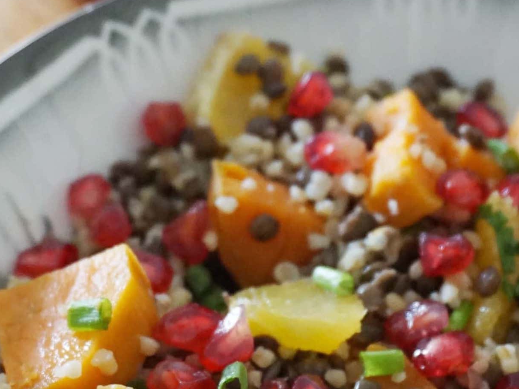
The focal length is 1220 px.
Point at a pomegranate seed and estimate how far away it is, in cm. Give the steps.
Pixel: (187, 327)
Edge pixels: (152, 334), (220, 320)
Size in pixels = √((220 - 152)² + (334 - 320)²) = 69 px
Actual size ≈ 1.1 cm
Distance = focal length · actual size / size in pixels = 1220 · 1.1 / 69 = 19.4 cm
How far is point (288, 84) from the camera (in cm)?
23.3
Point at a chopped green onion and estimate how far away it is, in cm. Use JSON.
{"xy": [382, 362], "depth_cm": 18.6}
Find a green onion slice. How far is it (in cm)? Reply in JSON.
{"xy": [333, 280], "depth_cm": 19.7}
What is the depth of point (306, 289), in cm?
19.8
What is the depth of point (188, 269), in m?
0.210
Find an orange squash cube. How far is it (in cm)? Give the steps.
Pixel: (252, 209)
Edge pixels: (215, 162), (296, 263)
Size in pixels = √((296 - 215)² + (263 - 162)²) = 129 px
Actual size ≈ 2.2 cm
Distance = focal length · actual size / size in pixels = 1220 · 2.2 / 129 = 20.8 cm
